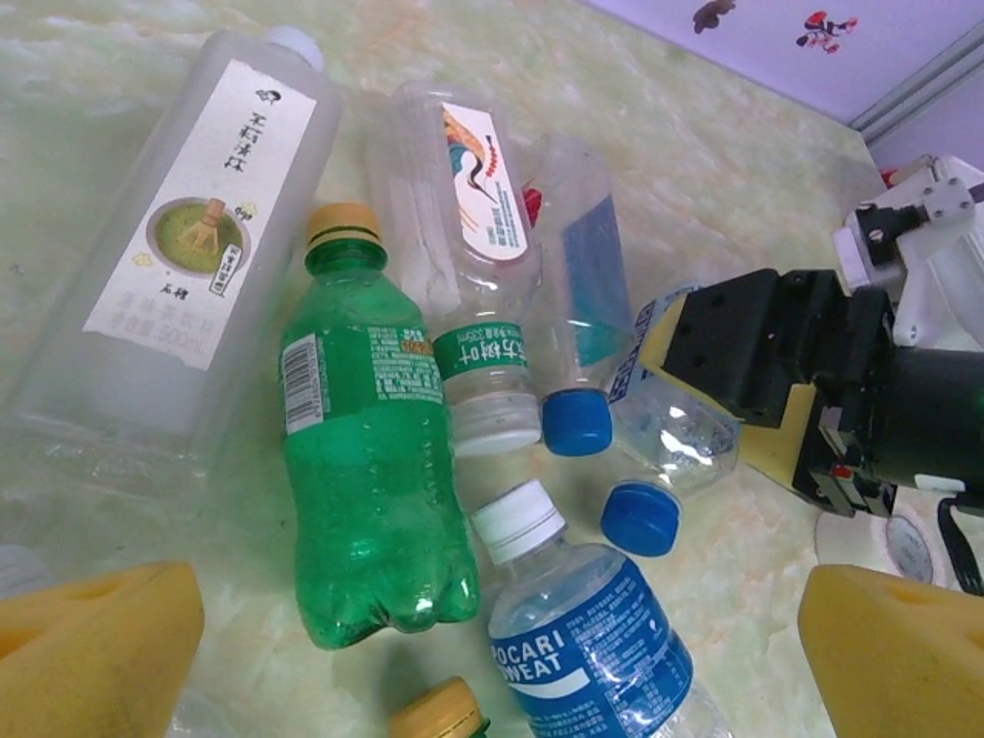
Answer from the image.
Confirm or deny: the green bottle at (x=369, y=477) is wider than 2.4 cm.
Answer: Yes.
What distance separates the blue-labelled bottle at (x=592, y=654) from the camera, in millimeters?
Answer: 195 mm.
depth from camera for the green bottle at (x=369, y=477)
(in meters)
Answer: 0.190 m.
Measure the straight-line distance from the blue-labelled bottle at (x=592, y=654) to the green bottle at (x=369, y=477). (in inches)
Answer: 3.6 in.
